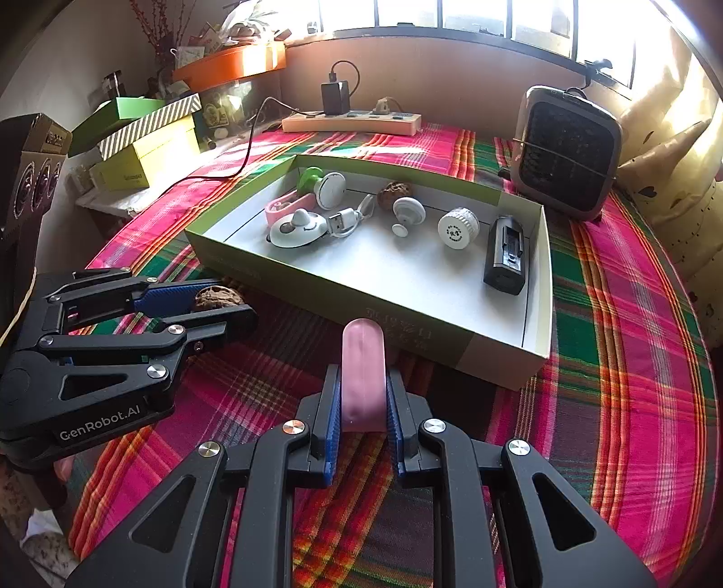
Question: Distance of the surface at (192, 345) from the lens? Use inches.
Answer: 4.0 inches or so.

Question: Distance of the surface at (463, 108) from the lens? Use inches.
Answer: 17.2 inches or so.

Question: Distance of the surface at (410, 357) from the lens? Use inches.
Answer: 5.7 inches or so.

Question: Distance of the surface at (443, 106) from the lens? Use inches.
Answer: 17.8 inches or so.

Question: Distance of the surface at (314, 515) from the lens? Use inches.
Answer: 3.7 inches or so.

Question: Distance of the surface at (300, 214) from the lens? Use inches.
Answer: 7.3 inches or so.

